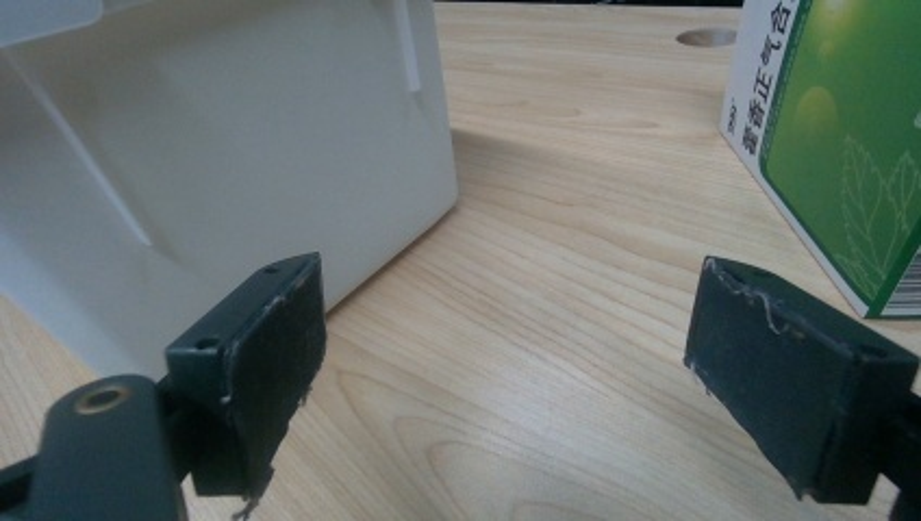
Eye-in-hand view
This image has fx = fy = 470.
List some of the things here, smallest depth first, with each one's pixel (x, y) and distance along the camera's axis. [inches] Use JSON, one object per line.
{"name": "white plastic bin", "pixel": [157, 155], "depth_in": 4.6}
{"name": "green cardboard box", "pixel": [822, 103], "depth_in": 6.4}

